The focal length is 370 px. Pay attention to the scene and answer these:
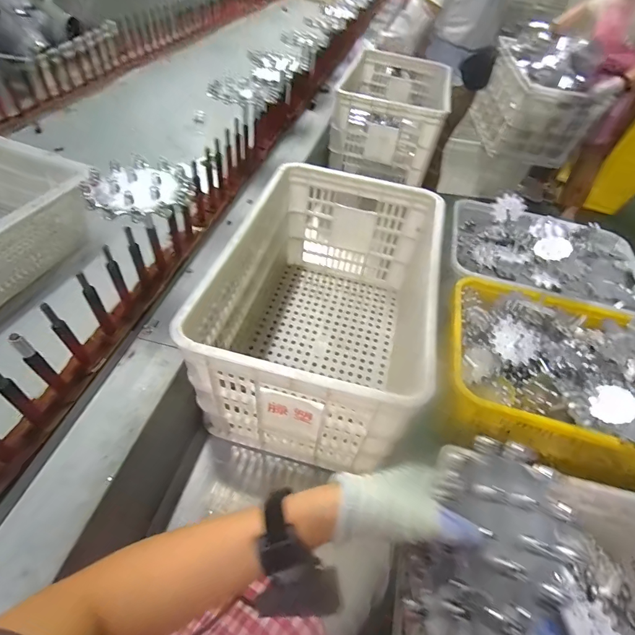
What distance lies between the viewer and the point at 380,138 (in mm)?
1198

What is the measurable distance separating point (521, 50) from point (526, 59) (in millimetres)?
121

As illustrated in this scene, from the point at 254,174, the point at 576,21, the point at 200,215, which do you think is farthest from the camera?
the point at 576,21

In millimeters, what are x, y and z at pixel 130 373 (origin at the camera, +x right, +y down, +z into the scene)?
(-279, 84, 556)

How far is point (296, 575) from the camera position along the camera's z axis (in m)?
0.321

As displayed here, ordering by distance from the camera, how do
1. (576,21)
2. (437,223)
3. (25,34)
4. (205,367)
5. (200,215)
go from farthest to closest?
1. (576,21)
2. (25,34)
3. (200,215)
4. (437,223)
5. (205,367)

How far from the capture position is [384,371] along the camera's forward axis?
2.642 ft

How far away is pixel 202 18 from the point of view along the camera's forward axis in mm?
1608

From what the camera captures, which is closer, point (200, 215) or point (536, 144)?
point (200, 215)

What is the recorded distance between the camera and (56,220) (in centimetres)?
66.6

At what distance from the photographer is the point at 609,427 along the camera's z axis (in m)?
1.043

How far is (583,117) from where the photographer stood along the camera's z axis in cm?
178.0

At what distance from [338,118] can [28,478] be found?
1.175 metres

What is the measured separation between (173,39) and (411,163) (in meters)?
1.129

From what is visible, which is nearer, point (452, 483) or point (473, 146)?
point (452, 483)

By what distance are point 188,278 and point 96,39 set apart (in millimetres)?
1104

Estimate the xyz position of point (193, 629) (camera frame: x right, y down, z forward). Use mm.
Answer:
(-149, 375, 447)

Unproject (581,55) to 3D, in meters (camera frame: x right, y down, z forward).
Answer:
(1.183, -1.175, 1.670)

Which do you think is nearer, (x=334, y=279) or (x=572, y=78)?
(x=334, y=279)

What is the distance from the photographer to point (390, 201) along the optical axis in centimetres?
80.9

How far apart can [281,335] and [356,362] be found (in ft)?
0.587

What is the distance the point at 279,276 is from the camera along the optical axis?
0.947 m

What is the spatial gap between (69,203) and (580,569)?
1464 mm
